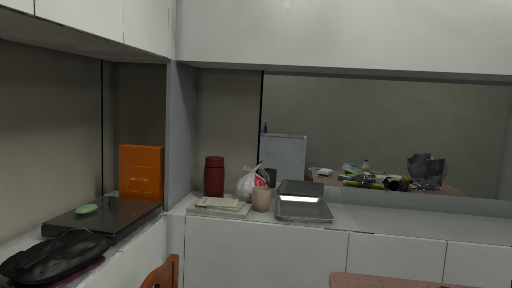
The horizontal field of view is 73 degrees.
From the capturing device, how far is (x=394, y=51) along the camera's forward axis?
1.467 m

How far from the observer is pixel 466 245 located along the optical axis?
4.818 feet

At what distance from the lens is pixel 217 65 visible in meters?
1.744

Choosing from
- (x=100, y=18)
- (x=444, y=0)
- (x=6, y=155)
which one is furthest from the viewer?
(x=444, y=0)

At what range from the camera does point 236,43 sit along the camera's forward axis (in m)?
1.545

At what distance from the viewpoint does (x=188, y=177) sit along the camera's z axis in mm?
1922

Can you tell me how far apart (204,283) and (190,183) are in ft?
1.837

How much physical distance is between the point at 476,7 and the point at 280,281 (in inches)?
56.46

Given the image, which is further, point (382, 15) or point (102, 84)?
point (102, 84)

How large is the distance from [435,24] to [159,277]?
1424 millimetres

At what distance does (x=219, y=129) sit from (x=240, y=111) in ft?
0.520

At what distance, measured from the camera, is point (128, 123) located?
6.193ft

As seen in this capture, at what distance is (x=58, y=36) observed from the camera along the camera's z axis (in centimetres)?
103.3

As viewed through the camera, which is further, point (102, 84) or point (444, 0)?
point (102, 84)

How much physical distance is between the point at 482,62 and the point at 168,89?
4.403ft

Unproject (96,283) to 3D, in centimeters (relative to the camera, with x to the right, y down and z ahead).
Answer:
(-49.1, 43.0, 106.7)

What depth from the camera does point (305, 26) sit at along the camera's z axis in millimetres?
1499

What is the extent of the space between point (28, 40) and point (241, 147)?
3.643 feet

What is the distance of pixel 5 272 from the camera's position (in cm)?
94.2

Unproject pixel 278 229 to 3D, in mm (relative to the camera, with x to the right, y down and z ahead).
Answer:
(101, 386, 1562)

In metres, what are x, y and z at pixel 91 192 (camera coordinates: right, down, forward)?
(-0.824, 0.243, 1.735)

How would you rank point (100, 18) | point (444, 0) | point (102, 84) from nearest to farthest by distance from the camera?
point (100, 18) → point (444, 0) → point (102, 84)
